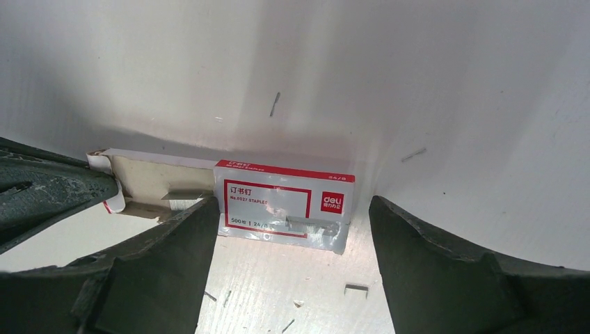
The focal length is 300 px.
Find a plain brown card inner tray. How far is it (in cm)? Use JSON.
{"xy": [150, 177], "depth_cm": 15.9}
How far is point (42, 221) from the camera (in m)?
0.140
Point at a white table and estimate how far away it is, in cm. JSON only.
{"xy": [417, 70], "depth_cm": 13.4}
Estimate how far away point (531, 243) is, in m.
0.150
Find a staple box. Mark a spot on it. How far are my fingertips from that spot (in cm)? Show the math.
Where the fingertips would meet: at (293, 201), depth ≈ 14.9 cm
Staple box: at (282, 197), depth ≈ 14.1 cm
Ahead = object depth - fingertip depth = 14.1 - 14.9 = -0.8 cm
Right of the fingertips ≈ -0.5 cm
Down from the fingertips ≈ -0.3 cm
Total distance = sqrt(ahead^2 + right^2 + down^2) = sqrt((-0.8)^2 + (-0.5)^2 + (-0.3)^2) = 1.0 cm
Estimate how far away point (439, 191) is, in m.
0.148
